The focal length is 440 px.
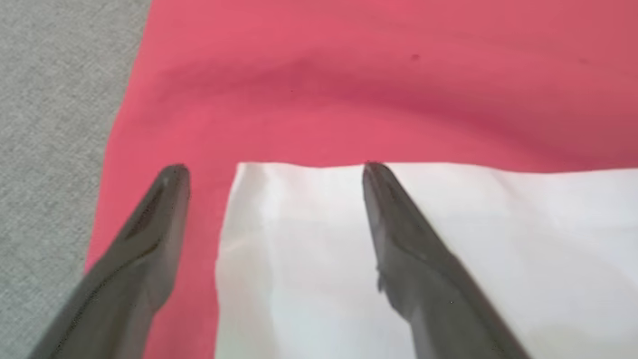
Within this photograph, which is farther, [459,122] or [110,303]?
[459,122]

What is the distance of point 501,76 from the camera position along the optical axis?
0.127 metres

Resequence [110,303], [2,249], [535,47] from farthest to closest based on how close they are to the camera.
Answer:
[535,47], [2,249], [110,303]

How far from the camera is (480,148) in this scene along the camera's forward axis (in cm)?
13.2

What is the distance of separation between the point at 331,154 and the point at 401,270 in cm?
5.2

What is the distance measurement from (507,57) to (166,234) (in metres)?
0.105

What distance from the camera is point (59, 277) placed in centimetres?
12.0

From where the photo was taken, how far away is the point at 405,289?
8.4cm

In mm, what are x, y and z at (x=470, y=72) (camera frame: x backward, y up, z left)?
(-128, 30, -42)

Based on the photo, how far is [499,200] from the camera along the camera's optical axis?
0.128 meters

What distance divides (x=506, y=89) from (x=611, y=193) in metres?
0.040

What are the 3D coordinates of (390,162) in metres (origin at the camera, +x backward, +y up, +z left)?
(-0.130, 0.005, -0.020)

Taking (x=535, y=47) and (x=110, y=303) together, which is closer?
(x=110, y=303)

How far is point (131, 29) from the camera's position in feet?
0.511

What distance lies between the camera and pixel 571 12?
6.39 inches

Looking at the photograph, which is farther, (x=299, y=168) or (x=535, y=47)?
(x=535, y=47)

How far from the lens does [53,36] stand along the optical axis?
0.155 m

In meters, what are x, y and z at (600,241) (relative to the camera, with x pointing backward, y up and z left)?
(-0.126, -0.016, -0.074)

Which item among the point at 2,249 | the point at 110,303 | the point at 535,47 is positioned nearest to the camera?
the point at 110,303

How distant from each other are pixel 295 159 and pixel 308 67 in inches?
1.08

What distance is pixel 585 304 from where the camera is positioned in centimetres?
12.0

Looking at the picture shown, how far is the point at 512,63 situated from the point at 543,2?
5.5 cm

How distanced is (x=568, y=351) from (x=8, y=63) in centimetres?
19.7
